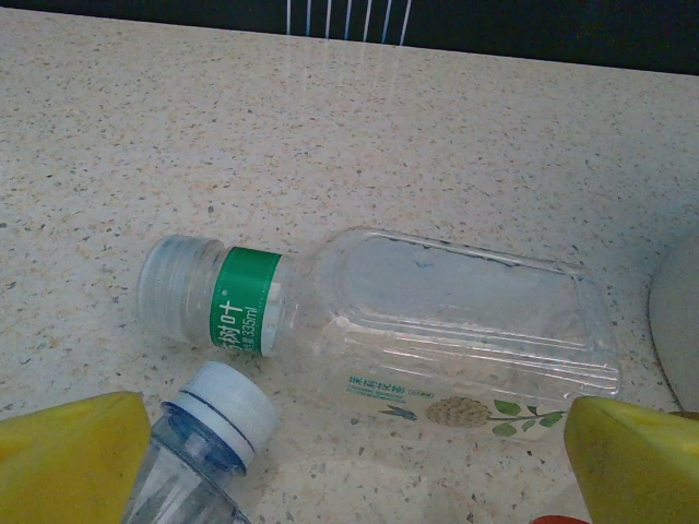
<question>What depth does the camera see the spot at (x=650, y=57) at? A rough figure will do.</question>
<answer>About 45 centimetres.</answer>
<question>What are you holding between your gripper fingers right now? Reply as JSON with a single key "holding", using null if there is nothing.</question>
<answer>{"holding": null}</answer>
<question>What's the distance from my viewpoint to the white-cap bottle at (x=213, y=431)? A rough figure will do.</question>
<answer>About 12 centimetres.</answer>
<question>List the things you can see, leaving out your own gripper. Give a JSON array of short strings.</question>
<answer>["clear plastic bottle with a green band on its neck", "clear plastic bottle with a white cap", "speckled surface", "partly visible pale rounded object", "partly visible red object"]</answer>
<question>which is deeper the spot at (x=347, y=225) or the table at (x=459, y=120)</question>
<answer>The table at (x=459, y=120).</answer>
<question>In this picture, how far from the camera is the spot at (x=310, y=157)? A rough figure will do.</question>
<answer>About 28 centimetres.</answer>
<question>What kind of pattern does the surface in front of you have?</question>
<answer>Small speckles on a pale background</answer>
